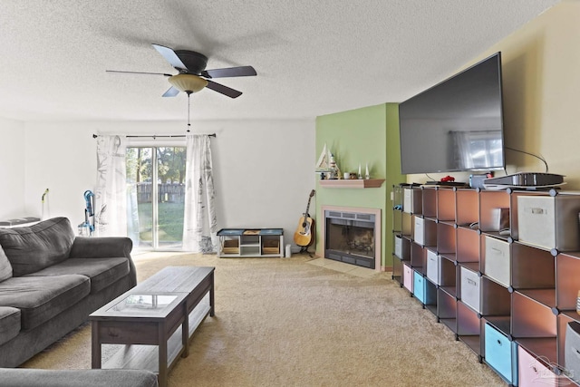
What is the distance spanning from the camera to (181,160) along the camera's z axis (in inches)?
220

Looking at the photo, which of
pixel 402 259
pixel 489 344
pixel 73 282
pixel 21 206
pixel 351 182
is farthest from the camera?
pixel 21 206

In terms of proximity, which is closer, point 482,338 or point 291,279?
point 482,338

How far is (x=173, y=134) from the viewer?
17.9 ft

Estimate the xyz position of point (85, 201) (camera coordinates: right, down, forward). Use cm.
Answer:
(-351, 14, 544)

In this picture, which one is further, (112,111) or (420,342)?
(112,111)

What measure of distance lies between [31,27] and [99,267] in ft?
6.40

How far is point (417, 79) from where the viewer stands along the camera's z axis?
3.31 m

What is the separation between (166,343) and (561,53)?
2.94 meters

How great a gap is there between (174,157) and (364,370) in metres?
4.70

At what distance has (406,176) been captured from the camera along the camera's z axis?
430cm

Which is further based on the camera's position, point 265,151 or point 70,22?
point 265,151

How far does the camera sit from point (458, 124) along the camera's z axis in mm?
2609

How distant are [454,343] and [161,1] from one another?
3.09 m

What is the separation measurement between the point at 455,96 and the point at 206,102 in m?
3.03

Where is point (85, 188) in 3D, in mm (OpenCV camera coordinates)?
(-3519, -94, 5453)

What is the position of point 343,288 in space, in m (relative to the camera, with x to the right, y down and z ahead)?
(0.60, 1.09, 3.61)

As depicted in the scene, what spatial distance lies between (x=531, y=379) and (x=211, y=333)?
2.10 metres

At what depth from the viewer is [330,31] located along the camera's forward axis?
89.7 inches

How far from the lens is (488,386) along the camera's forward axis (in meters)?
1.90

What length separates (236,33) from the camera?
7.59 feet

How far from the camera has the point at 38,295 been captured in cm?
216

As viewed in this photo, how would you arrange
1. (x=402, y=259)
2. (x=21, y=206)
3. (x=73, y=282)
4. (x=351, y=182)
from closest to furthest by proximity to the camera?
1. (x=73, y=282)
2. (x=402, y=259)
3. (x=351, y=182)
4. (x=21, y=206)
